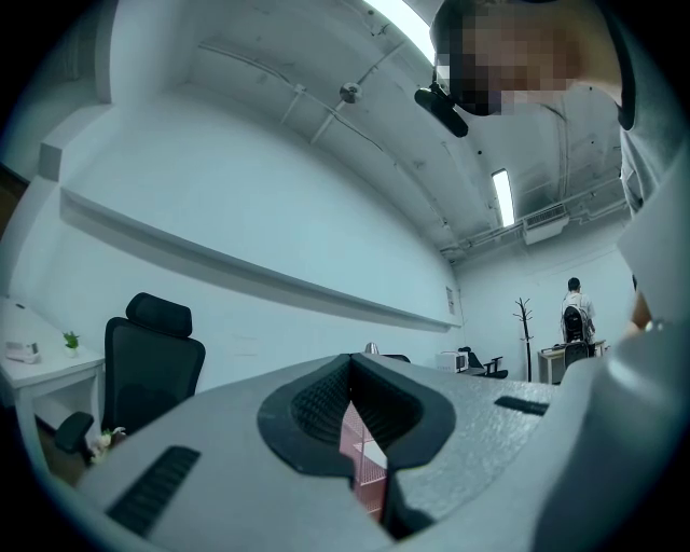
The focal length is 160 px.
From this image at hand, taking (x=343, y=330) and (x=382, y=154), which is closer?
(x=343, y=330)

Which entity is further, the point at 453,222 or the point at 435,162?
the point at 453,222

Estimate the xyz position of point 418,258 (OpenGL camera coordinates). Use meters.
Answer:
(1.172, 0.268, -2.523)

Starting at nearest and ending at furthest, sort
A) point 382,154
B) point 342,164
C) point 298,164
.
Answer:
point 298,164 → point 382,154 → point 342,164

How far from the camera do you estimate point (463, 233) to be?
10.349 ft

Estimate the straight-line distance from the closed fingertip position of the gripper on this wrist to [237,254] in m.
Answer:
0.994

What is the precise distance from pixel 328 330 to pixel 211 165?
1525 millimetres

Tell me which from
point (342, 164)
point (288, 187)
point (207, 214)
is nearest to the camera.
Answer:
point (207, 214)

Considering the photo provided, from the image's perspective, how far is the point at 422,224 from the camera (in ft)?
9.343

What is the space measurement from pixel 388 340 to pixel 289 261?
52.24 inches

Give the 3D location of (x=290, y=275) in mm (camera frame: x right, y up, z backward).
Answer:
(-371, -6, -1034)

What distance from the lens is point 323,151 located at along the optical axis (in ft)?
5.575

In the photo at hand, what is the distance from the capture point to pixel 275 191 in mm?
1126

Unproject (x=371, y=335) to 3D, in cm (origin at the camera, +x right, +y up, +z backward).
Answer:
(24.0, -60.6, -153.6)

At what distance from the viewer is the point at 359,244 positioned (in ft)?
5.271

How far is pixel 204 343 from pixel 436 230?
3631 millimetres

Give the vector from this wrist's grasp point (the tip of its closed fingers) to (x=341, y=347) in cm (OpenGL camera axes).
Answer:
(-5.6, -55.5, -117.1)

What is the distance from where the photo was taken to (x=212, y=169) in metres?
0.825

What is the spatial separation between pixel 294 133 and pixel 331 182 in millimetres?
768

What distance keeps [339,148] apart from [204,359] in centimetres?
236.9

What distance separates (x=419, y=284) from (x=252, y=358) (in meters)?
2.215

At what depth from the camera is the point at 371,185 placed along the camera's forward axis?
7.165 ft

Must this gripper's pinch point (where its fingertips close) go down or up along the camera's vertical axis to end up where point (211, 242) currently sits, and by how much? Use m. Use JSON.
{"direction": "up", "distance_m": 0.239}

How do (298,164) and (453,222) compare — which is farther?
(453,222)

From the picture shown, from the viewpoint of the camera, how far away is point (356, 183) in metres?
1.929

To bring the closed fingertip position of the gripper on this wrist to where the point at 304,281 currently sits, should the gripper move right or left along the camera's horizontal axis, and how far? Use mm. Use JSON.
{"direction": "left", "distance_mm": 303}

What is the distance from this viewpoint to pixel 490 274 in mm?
3166
